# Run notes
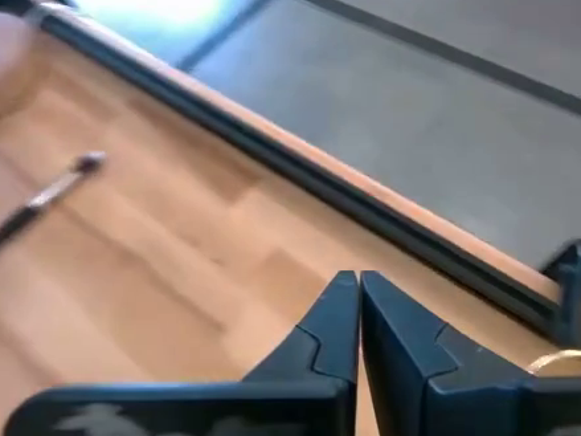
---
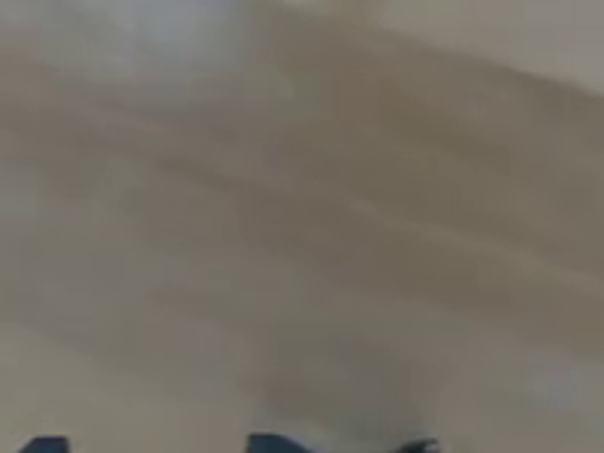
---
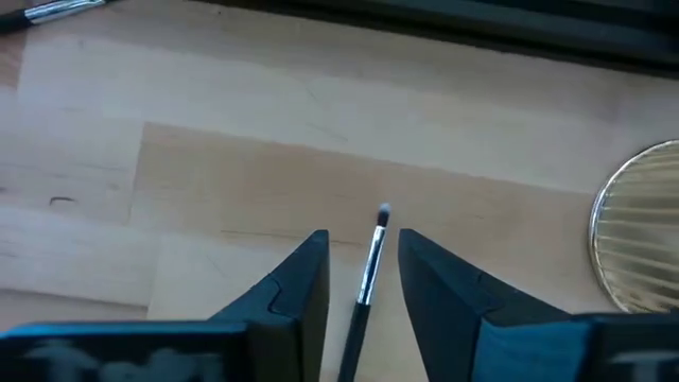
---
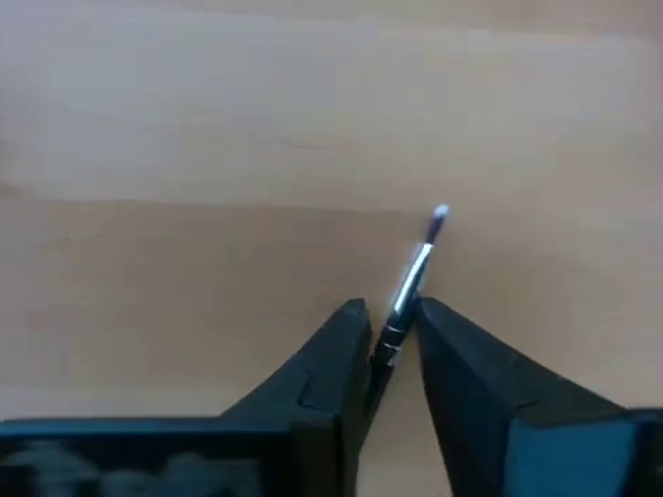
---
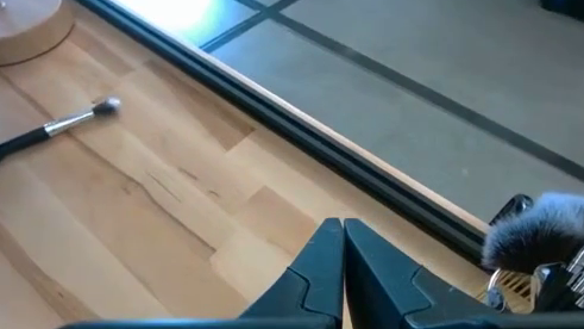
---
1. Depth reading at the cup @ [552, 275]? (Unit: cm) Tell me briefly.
Roughly 17.2 cm.
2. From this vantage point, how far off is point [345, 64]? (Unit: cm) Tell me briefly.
That's 177.3 cm.
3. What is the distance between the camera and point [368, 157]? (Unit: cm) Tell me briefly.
Around 35.3 cm.
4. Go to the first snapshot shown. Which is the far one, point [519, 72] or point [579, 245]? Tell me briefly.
Point [519, 72], it's more distant.
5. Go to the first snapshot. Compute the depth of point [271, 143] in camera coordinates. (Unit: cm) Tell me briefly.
Looks like 37.7 cm.
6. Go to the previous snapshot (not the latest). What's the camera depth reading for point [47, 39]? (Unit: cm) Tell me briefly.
Its depth is about 9.7 cm.
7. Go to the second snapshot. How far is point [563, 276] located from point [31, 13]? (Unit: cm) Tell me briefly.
approx 5.9 cm
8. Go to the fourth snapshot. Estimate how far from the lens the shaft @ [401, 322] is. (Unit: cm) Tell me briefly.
About 10.1 cm.
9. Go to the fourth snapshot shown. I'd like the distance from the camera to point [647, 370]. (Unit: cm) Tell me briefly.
About 10.1 cm from the camera.
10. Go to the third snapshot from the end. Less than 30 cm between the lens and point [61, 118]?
yes
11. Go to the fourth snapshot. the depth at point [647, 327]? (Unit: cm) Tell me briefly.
That's 10.0 cm.
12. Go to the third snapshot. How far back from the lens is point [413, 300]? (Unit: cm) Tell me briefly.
I'd say 9.1 cm.
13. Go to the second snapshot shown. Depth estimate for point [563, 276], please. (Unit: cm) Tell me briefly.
About 10.4 cm from the camera.
